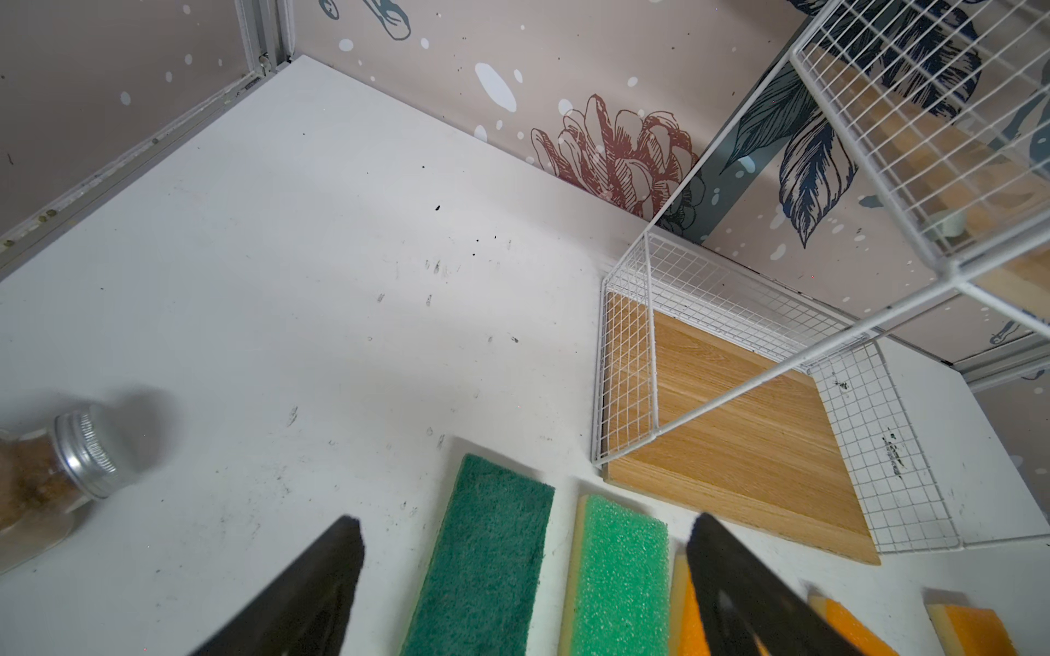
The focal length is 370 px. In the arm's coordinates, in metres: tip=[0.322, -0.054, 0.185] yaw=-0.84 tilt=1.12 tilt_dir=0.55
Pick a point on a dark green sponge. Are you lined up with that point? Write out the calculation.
Dark green sponge: pixel (472, 616)
Spot straight below the gripper: (417, 575)
Error right in the picture ~ 0.030 m
Error up in the picture ~ -0.019 m
Picture right, in the arm's axes = (cos(yaw), sin(yaw)) = (cos(-0.84), sin(-0.84)) = (0.667, -0.745)
Picture up, in the arm's axes = (-sin(yaw), cos(yaw)) = (0.745, 0.667)
Move = error right * picture right + error up * picture up = 0.030 * (0.667, -0.745) + (-0.019) * (0.745, 0.667) = (0.006, -0.035) m
New position = tip + move = (0.322, -0.054) + (0.006, -0.035) = (0.328, -0.089) m
Length of the move = sqrt(0.006**2 + (-0.035)**2) = 0.036 m
Lined up (within 0.02 m)? 0.036 >= 0.02, so no
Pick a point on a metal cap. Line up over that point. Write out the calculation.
Metal cap: pixel (93, 449)
Spot straight below the gripper: (417, 575)
Error right in the picture ~ -0.161 m
Error up in the picture ~ 0.042 m
Picture right, in the arm's axes = (cos(yaw), sin(yaw)) = (cos(-0.84), sin(-0.84)) = (0.667, -0.745)
Picture up, in the arm's axes = (-sin(yaw), cos(yaw)) = (0.745, 0.667)
Move = error right * picture right + error up * picture up = -0.161 * (0.667, -0.745) + 0.042 * (0.745, 0.667) = (-0.076, 0.148) m
New position = tip + move = (0.322, -0.054) + (-0.076, 0.148) = (0.246, 0.094) m
Length of the move = sqrt((-0.076)**2 + 0.148**2) = 0.166 m
Already lined up (within 0.02 m)? 0.166 >= 0.02, so no
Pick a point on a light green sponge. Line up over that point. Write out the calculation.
Light green sponge: pixel (618, 602)
Spot straight below the gripper: (417, 575)
Error right in the picture ~ 0.128 m
Error up in the picture ~ -0.014 m
Picture right, in the arm's axes = (cos(yaw), sin(yaw)) = (cos(-0.84), sin(-0.84)) = (0.667, -0.745)
Picture up, in the arm's axes = (-sin(yaw), cos(yaw)) = (0.745, 0.667)
Move = error right * picture right + error up * picture up = 0.128 * (0.667, -0.745) + (-0.014) * (0.745, 0.667) = (0.075, -0.105) m
New position = tip + move = (0.322, -0.054) + (0.075, -0.105) = (0.397, -0.159) m
Length of the move = sqrt(0.075**2 + (-0.105)**2) = 0.129 m
Already lined up (within 0.02 m)? 0.129 >= 0.02, so no
